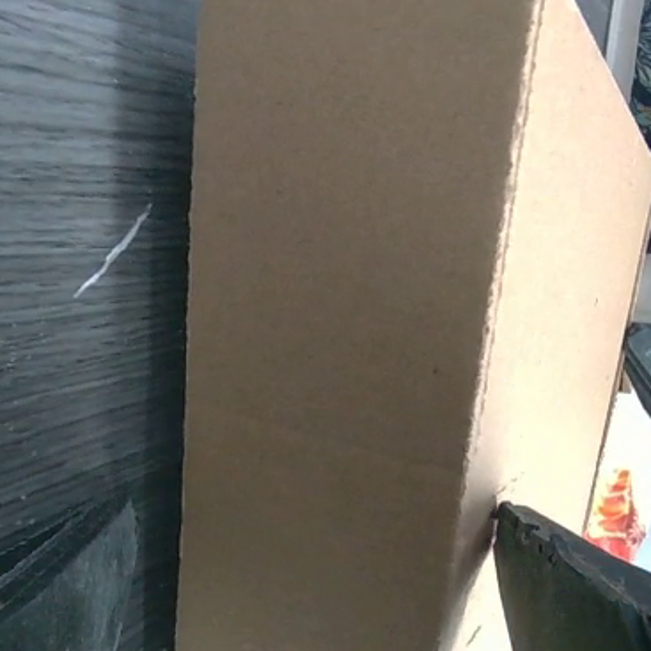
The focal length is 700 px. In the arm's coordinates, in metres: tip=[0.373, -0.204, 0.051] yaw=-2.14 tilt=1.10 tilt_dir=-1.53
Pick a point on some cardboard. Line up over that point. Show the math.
Cardboard: pixel (423, 176)
Going straight down, the gripper lands at: (177, 474)
Error right in the picture ~ -0.009 m, after correcting for the viewing angle (in raw pixels, the point is right of the landing spot)
Error up in the picture ~ 0.068 m
Picture right, in the arm's axes = (cos(yaw), sin(yaw)) = (cos(-2.14), sin(-2.14)) = (-0.539, -0.842)
Picture up, in the arm's axes = (-sin(yaw), cos(yaw)) = (0.842, -0.539)
Move = error right * picture right + error up * picture up = -0.009 * (-0.539, -0.842) + 0.068 * (0.842, -0.539) = (0.062, -0.029) m
Goal = tip + move = (0.373, -0.204) + (0.062, -0.029) = (0.435, -0.233) m
Length of the move = sqrt(0.062**2 + (-0.029)**2) = 0.068 m
Already lined up (within 0.02 m)? 0.068 >= 0.02, so no
